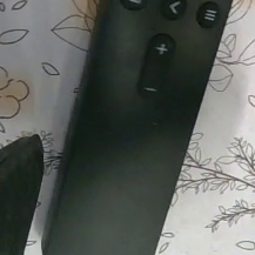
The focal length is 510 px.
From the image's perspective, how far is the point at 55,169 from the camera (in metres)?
0.169

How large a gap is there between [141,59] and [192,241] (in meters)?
0.080

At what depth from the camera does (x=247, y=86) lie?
0.172 metres

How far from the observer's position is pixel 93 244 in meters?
0.172

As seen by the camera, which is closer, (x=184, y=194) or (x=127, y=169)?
(x=127, y=169)

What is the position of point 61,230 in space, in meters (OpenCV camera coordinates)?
(-0.021, 0.033, 0.166)

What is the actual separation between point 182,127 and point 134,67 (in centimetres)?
2.6

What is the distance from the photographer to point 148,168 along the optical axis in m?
0.164

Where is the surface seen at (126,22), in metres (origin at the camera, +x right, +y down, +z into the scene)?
(0.000, -0.030, 0.142)

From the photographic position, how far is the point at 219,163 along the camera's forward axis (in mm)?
181

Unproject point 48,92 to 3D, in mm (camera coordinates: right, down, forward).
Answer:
(-24, -11, 159)

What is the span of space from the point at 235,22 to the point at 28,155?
7.8 centimetres

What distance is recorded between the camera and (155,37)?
0.476 feet

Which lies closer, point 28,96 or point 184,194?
point 28,96

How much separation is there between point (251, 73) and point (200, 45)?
31mm

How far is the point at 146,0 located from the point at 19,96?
0.049 m

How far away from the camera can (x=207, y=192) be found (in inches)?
7.29

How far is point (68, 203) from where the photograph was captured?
162 millimetres

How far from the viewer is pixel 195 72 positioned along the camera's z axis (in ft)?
0.500

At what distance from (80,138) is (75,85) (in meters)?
0.018
